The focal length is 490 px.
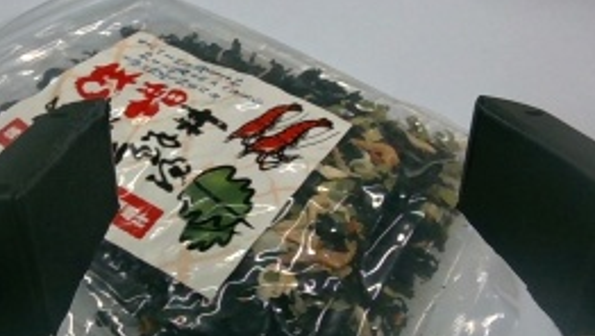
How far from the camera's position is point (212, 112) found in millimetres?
204

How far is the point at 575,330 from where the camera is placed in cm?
8.5

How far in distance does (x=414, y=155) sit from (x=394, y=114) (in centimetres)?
2.8

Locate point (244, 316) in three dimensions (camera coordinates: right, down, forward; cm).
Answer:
(-1.6, 4.4, 14.8)

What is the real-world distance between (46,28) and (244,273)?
18.2cm

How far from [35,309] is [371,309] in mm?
111

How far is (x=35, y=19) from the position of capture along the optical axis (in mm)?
255

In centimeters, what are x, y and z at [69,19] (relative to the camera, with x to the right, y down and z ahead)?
(-12.4, -8.1, 25.5)

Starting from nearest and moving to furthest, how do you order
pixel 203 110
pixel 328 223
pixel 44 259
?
pixel 44 259 → pixel 328 223 → pixel 203 110

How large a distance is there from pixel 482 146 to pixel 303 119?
0.11m

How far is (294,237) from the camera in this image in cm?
16.6

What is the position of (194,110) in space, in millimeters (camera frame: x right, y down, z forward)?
(-44, -24, 204)

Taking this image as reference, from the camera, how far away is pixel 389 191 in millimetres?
192

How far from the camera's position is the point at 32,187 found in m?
0.07

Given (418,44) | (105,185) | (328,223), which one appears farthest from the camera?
(418,44)

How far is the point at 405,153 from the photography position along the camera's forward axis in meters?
0.21

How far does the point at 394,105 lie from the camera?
242 mm

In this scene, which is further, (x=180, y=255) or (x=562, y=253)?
(x=180, y=255)

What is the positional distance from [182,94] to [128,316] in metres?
0.10

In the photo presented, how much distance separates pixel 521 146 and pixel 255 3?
0.24 m

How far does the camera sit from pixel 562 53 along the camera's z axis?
0.992 feet

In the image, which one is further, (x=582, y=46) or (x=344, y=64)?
(x=582, y=46)

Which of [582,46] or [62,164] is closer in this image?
[62,164]
